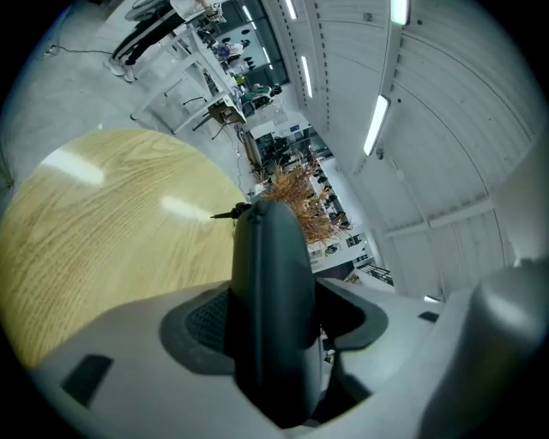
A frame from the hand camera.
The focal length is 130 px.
Operator: Are the camera and the surface at x=233, y=103 separated by more than 0.5 meters? Yes or no?
Robot: Yes.
Operator: Are the camera and the surface at x=159, y=261 separated by more than 0.2 meters? Yes or no?
Robot: No.
Operator: Are the camera and the surface at x=375, y=193 separated by more than 2 meters? Yes or no?
Robot: Yes.
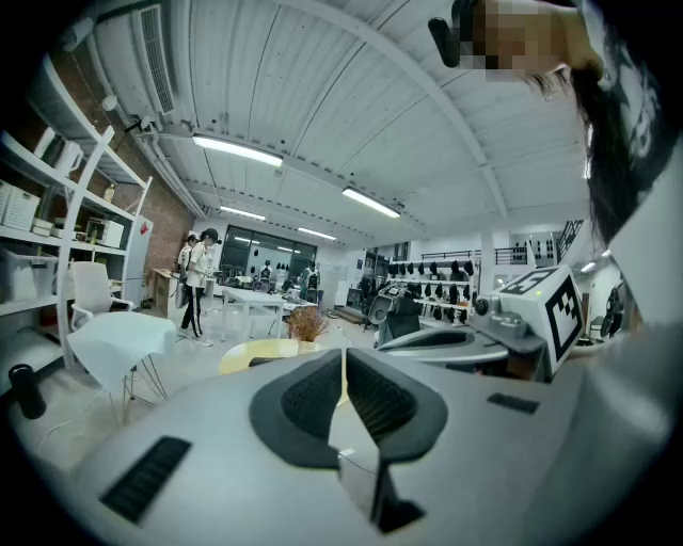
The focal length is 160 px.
Operator: Are the camera and the surface at x=220, y=337 separated by more than 4 meters? Yes or no?
Robot: No.
Operator: Are the camera and the surface at x=286, y=171 separated by more than 5 meters? Yes or no?
Robot: No.
Operator: Are the camera and the surface at x=353, y=214 separated by more than 7.7 meters? Yes or no?
Robot: No.
